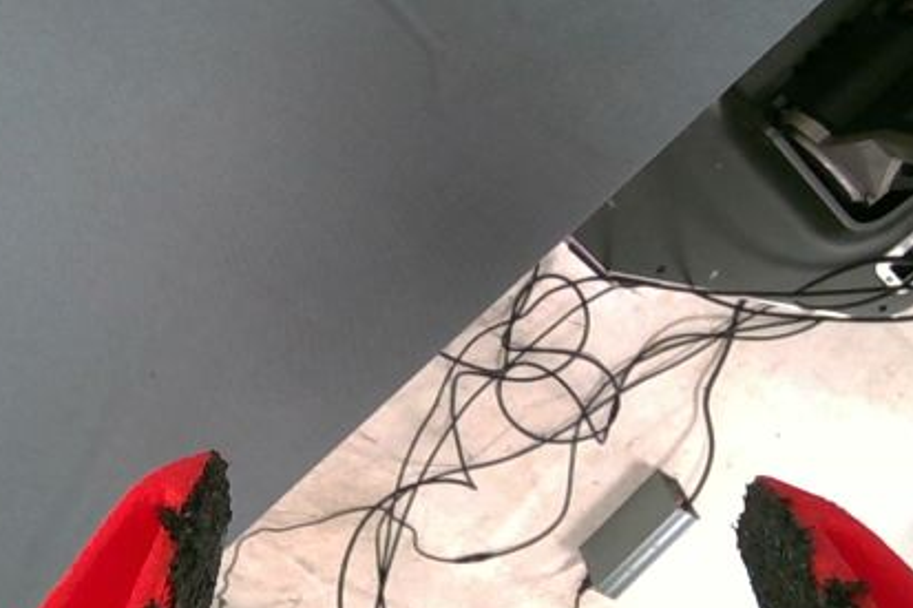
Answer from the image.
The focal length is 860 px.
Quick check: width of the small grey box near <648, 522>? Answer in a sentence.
A grasp on the small grey box near <648, 522> requires a jaw opening of about 3.7 in.
